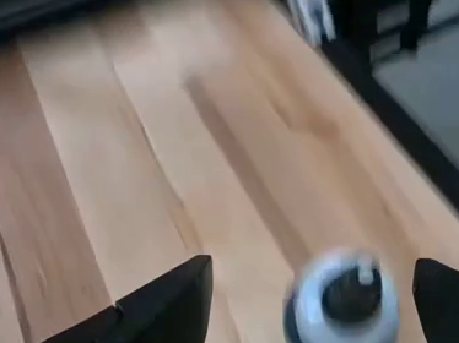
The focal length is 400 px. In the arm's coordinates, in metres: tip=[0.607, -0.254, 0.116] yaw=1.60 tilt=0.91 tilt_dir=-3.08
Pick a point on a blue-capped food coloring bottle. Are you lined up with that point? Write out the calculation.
Blue-capped food coloring bottle: at (343, 310)
Where the gripper would land, going straight down: (322, 278)
Gap right in the image ≈ 0.005 m
Gap up in the image ≈ -0.011 m
Image right, in the arm's axes = (cos(yaw), sin(yaw)) = (cos(1.60), sin(1.60)) = (-0.029, 1.000)
Image up, in the arm's axes = (-sin(yaw), cos(yaw)) = (-1.000, -0.029)
Move = gap right · image right + gap up · image up = 0.005 · (-0.029, 1.000) + (-0.011) · (-1.000, -0.029) = (0.011, 0.005) m
Target = tip + move = (0.607, -0.254) + (0.011, 0.005) = (0.618, -0.249) m
Length of the move = √(0.011² + 0.005²) = 0.012 m
Lined up (within 0.02 m)? 0.012 < 0.02, so yes
